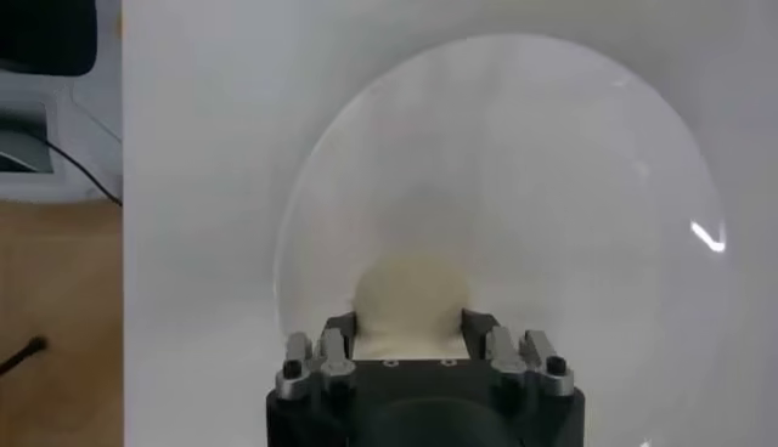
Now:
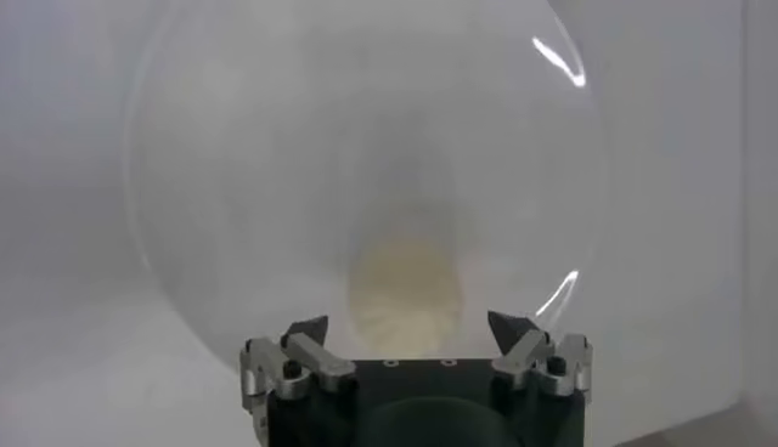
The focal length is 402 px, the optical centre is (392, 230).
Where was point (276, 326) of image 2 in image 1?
hidden
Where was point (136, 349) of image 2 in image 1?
[252, 412]
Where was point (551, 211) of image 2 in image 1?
[664, 329]
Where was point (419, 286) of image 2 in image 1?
hidden
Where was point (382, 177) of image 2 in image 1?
[499, 278]
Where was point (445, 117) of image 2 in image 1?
[568, 225]
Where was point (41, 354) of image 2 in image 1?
[173, 404]
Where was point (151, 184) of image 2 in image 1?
[293, 266]
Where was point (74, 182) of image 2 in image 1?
[225, 254]
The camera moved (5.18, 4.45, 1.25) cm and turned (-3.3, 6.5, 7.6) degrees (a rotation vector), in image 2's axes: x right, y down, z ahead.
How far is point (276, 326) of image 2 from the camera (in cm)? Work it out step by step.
In image 1: hidden, so can't triangulate
Estimated depth ~ 26.1 cm
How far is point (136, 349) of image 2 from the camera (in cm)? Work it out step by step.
In image 1: (252, 412)
Lens distortion: small
Corrected for the turn = (252, 412) rotated by (3.3, -6.5, -7.6) degrees = (228, 412)
Disparity in x = 228 - 136 = 92 px
Pixels from centre = 228 - 392 = -164 px
Depth = (focal length * move right - pixels from centre * move ahead) / disparity = (402 * 5.18 - (-164) * 1.25) / 92 = (2082.36 - (-205)) / 92 = 2287.36 / 92 = 24.9 cm
